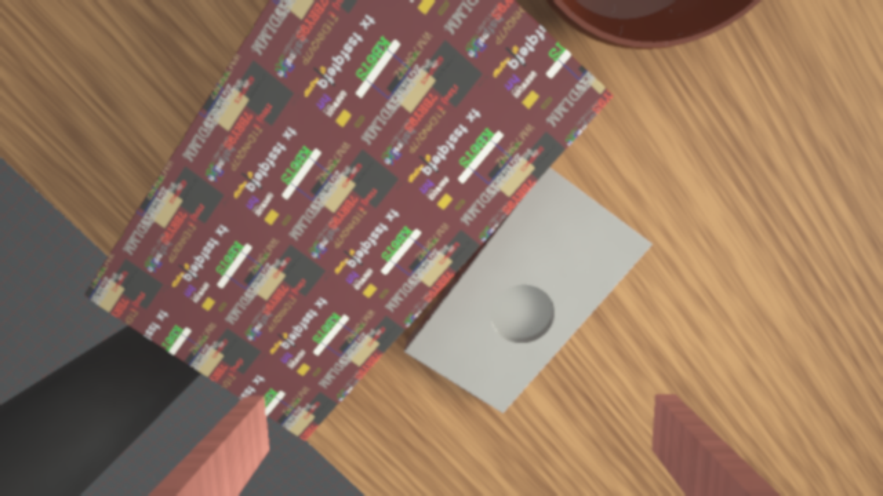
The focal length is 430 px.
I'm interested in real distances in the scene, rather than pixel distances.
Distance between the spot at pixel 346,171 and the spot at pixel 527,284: 106 mm
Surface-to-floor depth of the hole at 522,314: 6 mm
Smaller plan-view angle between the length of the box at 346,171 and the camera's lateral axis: 50 degrees
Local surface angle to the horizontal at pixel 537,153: 0 degrees
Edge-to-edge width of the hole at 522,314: 33 mm
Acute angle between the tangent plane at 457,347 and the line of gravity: 90 degrees
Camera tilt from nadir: 16 degrees
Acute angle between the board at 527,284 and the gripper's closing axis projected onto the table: 54 degrees
